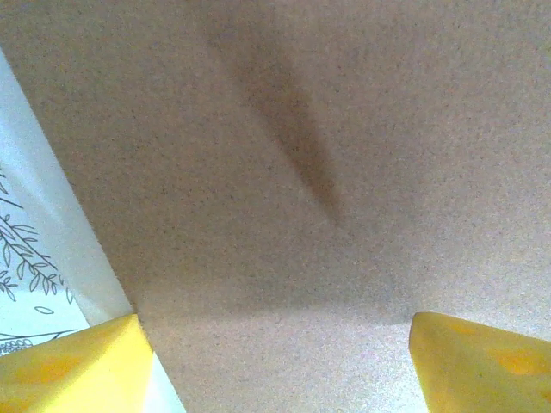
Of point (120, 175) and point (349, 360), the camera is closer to point (120, 175).
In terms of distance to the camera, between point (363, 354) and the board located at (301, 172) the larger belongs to point (363, 354).
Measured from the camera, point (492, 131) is 9.4 cm away.
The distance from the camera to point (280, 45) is 8.4 cm.
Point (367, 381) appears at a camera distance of 12.2 cm.
